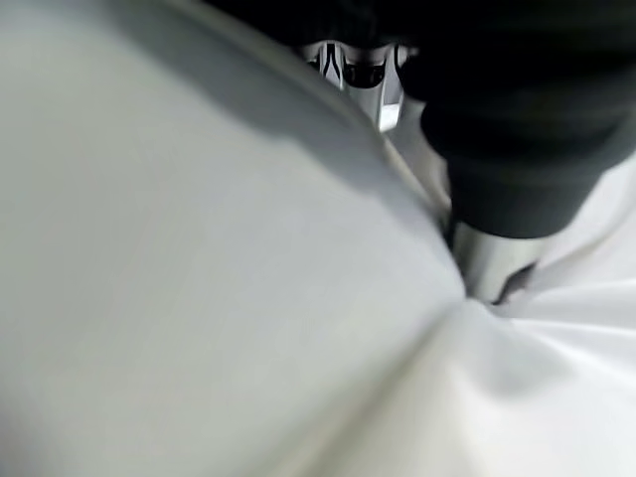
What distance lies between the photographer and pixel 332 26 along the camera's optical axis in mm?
86

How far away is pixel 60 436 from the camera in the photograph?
7.2 cm

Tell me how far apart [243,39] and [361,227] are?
68mm

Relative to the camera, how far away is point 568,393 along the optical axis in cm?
11.1

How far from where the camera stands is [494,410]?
0.328ft

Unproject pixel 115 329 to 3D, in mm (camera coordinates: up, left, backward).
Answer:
(-21, 54, -77)

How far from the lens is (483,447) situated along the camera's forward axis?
94 millimetres

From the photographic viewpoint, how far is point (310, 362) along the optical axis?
0.296ft

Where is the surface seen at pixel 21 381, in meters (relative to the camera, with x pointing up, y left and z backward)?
(-0.032, 0.072, -0.070)

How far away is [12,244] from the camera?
0.073 m

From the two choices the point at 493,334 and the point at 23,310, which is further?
the point at 493,334

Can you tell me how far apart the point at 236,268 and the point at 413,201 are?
0.219 feet

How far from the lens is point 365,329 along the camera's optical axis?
0.097 meters

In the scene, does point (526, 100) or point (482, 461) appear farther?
point (482, 461)

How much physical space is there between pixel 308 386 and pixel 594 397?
0.114 m

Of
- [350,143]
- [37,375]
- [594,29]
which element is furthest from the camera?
[350,143]

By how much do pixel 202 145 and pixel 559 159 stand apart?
0.296ft

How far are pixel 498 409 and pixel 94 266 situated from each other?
0.129m

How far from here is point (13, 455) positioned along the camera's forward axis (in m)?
0.069

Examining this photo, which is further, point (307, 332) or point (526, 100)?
point (307, 332)

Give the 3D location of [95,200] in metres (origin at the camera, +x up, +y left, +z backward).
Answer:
(0.012, 0.060, -0.079)

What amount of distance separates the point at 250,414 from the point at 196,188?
66 mm

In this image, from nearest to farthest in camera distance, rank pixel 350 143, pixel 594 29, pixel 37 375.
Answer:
pixel 594 29, pixel 37 375, pixel 350 143
